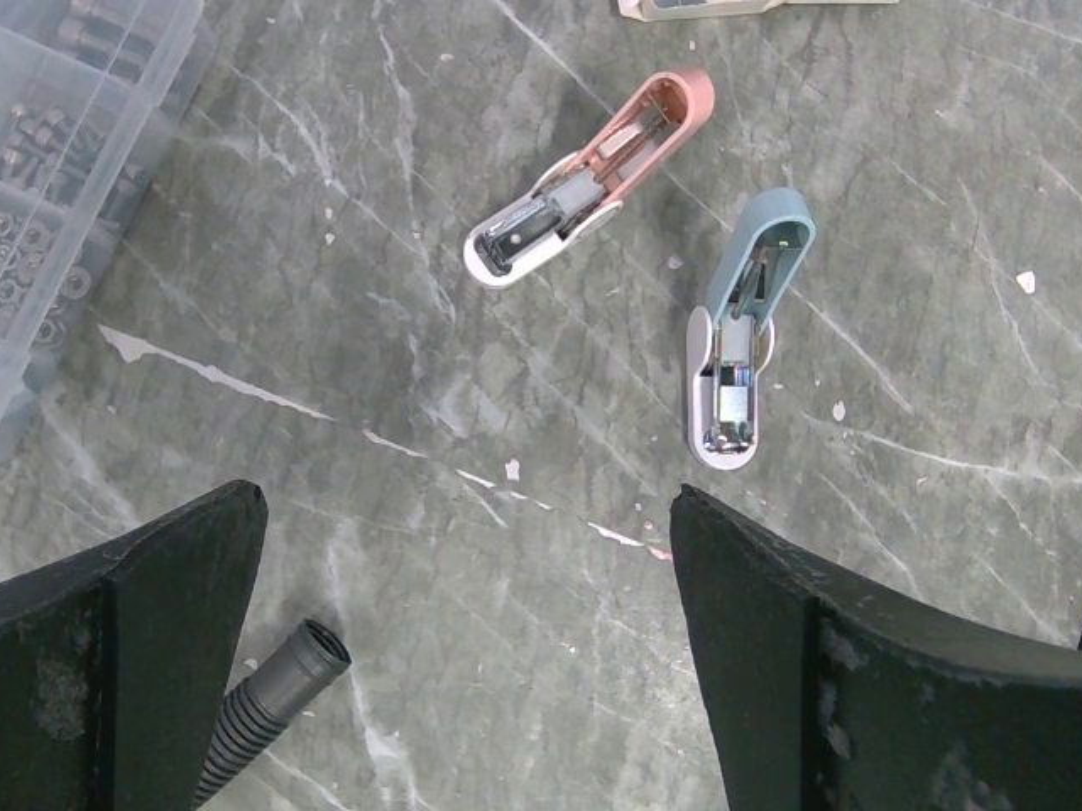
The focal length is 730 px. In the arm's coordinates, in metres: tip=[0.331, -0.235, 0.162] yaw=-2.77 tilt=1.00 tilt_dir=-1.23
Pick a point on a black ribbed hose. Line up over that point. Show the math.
Black ribbed hose: pixel (264, 702)
Spot straight below the gripper: (462, 494)
Error right in the picture ~ -0.070 m
Error up in the picture ~ -0.076 m
Picture right, in the arm's axes = (cos(yaw), sin(yaw)) = (cos(-2.77), sin(-2.77)) = (-0.932, -0.363)
Picture up, in the arm's axes = (-sin(yaw), cos(yaw)) = (0.363, -0.932)
Move = error right * picture right + error up * picture up = -0.070 * (-0.932, -0.363) + (-0.076) * (0.363, -0.932) = (0.038, 0.096) m
Target = tip + move = (0.331, -0.235) + (0.038, 0.096) = (0.369, -0.139) m
Length of the move = sqrt(0.038**2 + 0.096**2) = 0.103 m
Lined up before the move (within 0.02 m)? 0.103 >= 0.02, so no
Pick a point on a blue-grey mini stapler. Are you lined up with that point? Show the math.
Blue-grey mini stapler: pixel (731, 321)
Spot straight below the gripper: (462, 494)
Error right in the picture ~ 0.105 m
Error up in the picture ~ 0.069 m
Picture right, in the arm's axes = (cos(yaw), sin(yaw)) = (cos(-2.77), sin(-2.77)) = (-0.932, -0.363)
Picture up, in the arm's axes = (-sin(yaw), cos(yaw)) = (0.363, -0.932)
Move = error right * picture right + error up * picture up = 0.105 * (-0.932, -0.363) + 0.069 * (0.363, -0.932) = (-0.073, -0.102) m
Target = tip + move = (0.331, -0.235) + (-0.073, -0.102) = (0.258, -0.337) m
Length of the move = sqrt((-0.073)**2 + (-0.102)**2) = 0.125 m
Lined up (within 0.02 m)? 0.125 >= 0.02, so no
